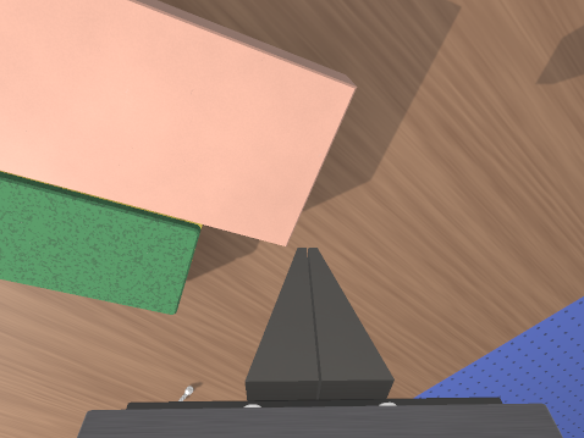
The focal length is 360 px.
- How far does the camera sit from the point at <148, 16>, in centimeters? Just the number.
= 13.0
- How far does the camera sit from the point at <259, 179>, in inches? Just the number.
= 6.6
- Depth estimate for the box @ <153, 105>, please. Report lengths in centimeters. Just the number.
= 14.7
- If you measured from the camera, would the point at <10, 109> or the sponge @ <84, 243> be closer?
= point at <10, 109>
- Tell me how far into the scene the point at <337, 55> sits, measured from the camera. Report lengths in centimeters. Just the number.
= 16.5
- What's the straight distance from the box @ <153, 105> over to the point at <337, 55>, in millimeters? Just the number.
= 84
